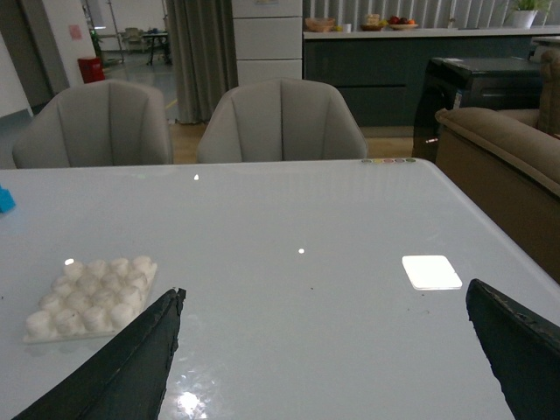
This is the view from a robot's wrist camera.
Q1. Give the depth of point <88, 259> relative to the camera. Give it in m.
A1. roughly 0.548 meters

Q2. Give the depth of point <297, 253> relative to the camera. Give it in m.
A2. roughly 0.557 meters

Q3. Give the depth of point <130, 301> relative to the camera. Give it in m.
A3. roughly 0.426 meters

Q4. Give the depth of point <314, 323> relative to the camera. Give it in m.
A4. roughly 0.427 meters

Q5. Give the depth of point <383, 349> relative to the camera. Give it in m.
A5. roughly 0.391 meters

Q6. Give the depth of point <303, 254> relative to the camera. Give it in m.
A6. roughly 0.554 meters

